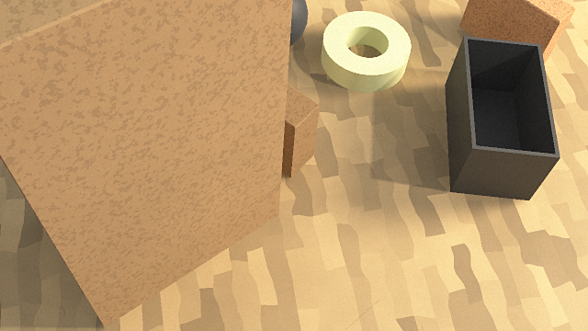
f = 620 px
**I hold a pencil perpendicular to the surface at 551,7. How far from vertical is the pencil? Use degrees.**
0°

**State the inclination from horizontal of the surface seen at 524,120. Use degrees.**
90°

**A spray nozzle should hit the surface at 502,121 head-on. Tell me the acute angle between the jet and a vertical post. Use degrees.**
0°

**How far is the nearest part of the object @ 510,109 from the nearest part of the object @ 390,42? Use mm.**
31 millimetres

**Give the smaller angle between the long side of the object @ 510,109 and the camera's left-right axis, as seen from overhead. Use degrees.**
85°

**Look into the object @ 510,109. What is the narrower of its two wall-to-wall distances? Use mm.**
47 millimetres

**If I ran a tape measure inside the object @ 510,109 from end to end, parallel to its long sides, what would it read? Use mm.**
88 millimetres

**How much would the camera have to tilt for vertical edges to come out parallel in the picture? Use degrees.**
56°

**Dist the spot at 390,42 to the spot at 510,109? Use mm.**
99 millimetres

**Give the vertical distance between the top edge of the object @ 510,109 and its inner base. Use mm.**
48 millimetres

